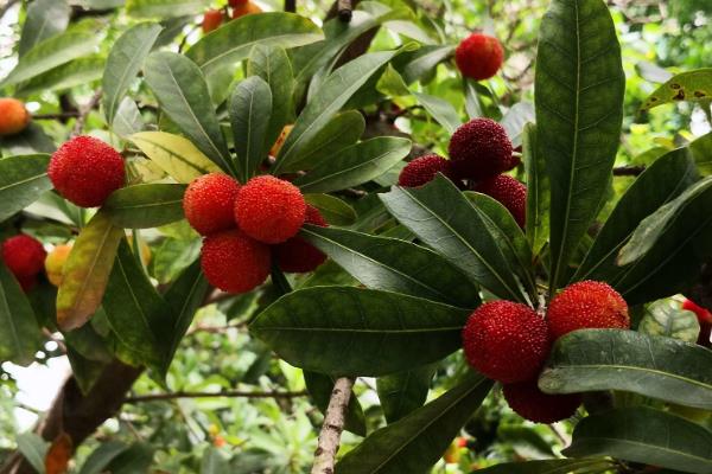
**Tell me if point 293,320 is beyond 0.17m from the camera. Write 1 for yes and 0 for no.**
1

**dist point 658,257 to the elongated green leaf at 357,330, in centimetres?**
about 10.0cm

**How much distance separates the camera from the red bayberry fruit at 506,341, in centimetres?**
about 33.7cm

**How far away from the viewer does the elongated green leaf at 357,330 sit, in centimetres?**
about 36.2cm

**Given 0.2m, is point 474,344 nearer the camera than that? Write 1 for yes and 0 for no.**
0

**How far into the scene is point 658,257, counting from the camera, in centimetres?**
about 36.4cm

